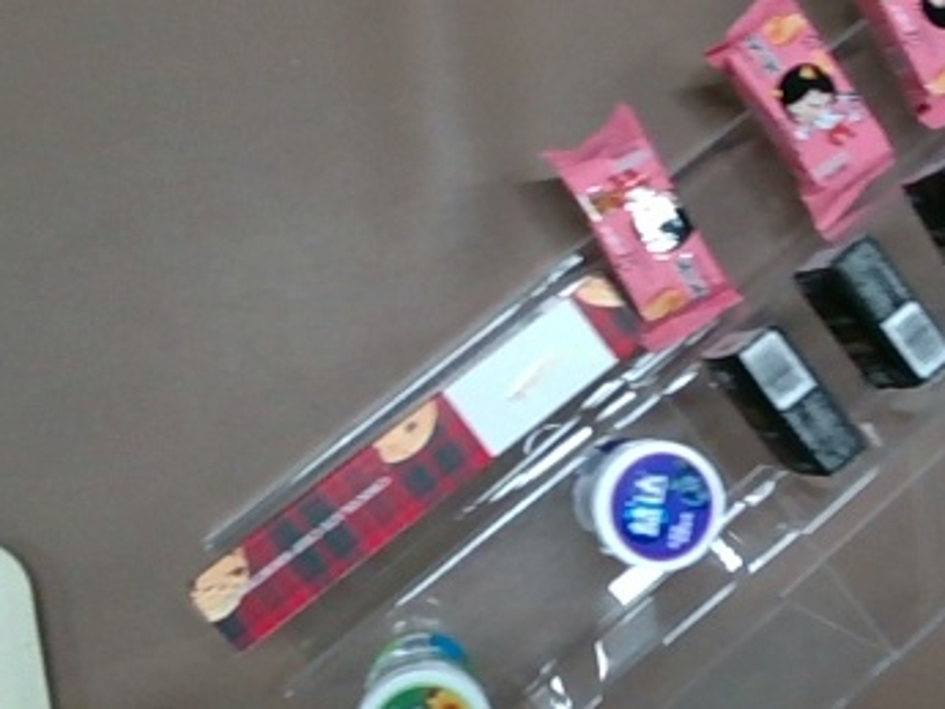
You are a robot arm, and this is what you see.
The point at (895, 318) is 146 mm above the table.
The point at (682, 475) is 174 mm above the table.
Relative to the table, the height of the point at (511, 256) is 0 mm.
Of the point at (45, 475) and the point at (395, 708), the point at (45, 475) is lower.
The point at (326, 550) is 112 mm above the table.
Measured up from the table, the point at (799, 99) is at 67 mm.
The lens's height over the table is 606 mm.
